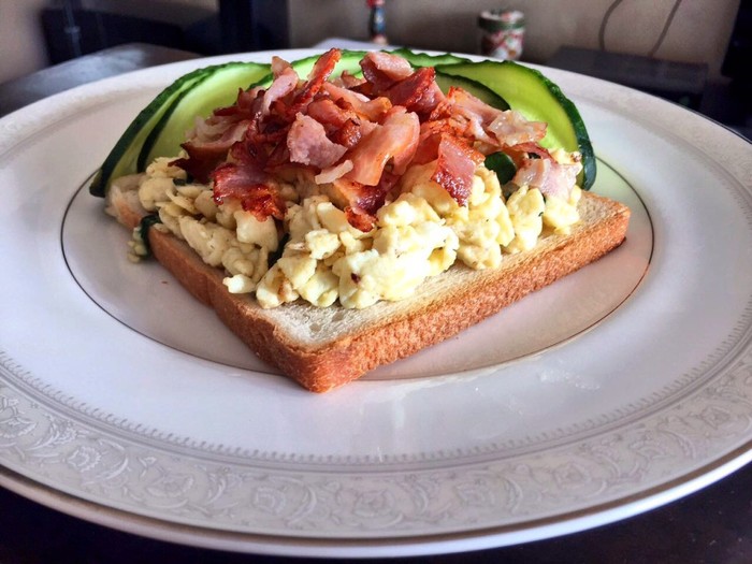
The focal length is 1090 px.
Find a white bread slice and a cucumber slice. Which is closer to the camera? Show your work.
White bread slice: at (384, 323), depth ≈ 27.9 cm
Cucumber slice: at (173, 118), depth ≈ 34.2 cm
Comparison: 27.9 < 34.2
Answer: white bread slice
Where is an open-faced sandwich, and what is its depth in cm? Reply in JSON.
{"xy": [358, 200], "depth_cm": 27.8}
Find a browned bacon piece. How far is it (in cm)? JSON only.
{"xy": [385, 148], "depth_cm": 28.3}
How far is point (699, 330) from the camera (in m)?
0.278
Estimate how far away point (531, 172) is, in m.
0.299
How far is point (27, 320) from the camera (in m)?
0.284
